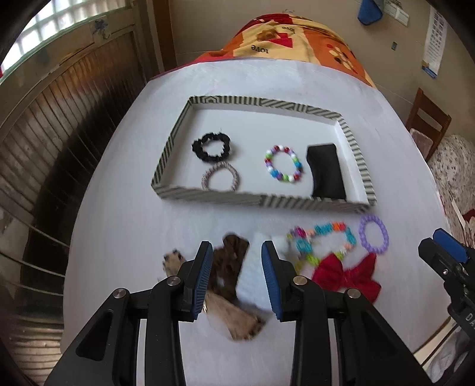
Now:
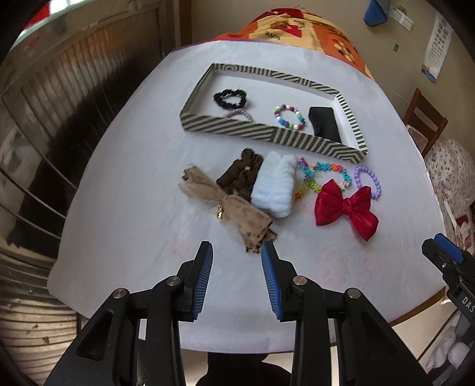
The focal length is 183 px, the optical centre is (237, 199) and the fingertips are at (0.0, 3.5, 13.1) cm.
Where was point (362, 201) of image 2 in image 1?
[364, 271]
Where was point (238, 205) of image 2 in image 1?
[221, 305]
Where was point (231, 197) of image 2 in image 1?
[214, 297]
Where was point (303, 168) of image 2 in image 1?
[299, 241]
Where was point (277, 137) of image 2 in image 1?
[268, 202]
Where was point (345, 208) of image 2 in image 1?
[344, 282]
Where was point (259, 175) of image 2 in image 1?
[243, 266]
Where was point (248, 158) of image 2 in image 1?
[231, 247]
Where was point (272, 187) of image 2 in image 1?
[258, 285]
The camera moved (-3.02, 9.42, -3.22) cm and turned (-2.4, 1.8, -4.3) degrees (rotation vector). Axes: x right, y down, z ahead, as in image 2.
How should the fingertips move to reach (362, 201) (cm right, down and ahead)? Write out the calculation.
Match in image 1: (364, 271)
Lens distortion: too large to triangulate
Depth ≈ 22.3 cm
Right of the camera ≈ 18.3 cm
Down from the camera ≈ 0.3 cm
Offset = (right, down, depth) - fingertips = (18.3, 0.3, 22.3) - (0.0, 3.5, 13.1) = (18.3, -3.2, 9.2) cm
Between the fingers? no
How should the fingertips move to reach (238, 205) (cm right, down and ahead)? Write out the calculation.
Match in image 1: (221, 305)
Lens distortion: too large to triangulate
Depth ≈ 20.2 cm
Right of the camera = (x - centre x) * depth / focal length = (238 - 237) * 20.2 / 183 = 0.1 cm
Down from the camera = (y - centre y) * depth / focal length = (205 - 199) * 20.2 / 183 = 0.7 cm
Offset = (right, down, depth) - fingertips = (0.1, 0.7, 20.2) - (0.0, 3.5, 13.1) = (0.1, -2.8, 7.1) cm
Between the fingers? no
